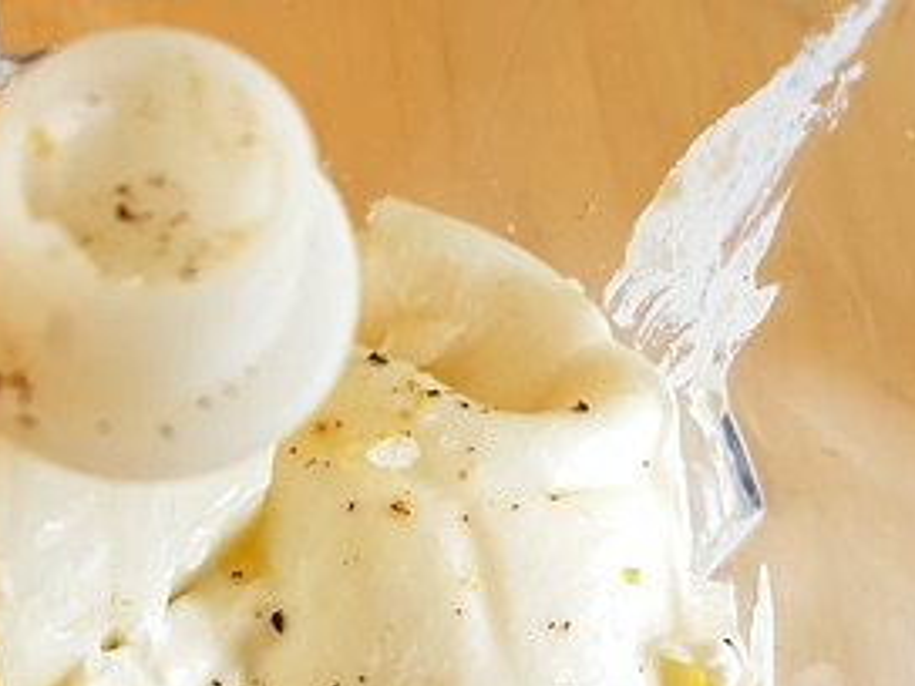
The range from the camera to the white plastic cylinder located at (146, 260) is 11.5 in.
